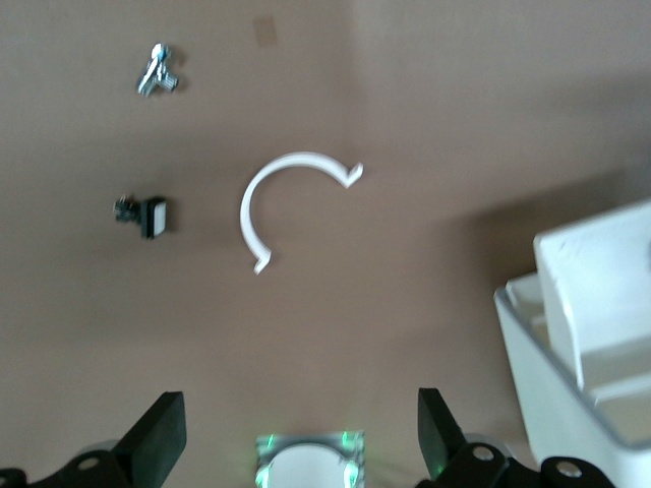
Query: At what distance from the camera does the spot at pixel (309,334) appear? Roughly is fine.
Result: It's roughly 62 cm from the lens.
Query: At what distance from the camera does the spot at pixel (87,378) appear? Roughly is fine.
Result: It's roughly 64 cm from the lens.
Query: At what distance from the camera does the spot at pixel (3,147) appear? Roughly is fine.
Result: It's roughly 49 cm from the lens.
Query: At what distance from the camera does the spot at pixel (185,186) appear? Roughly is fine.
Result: It's roughly 52 cm from the lens.
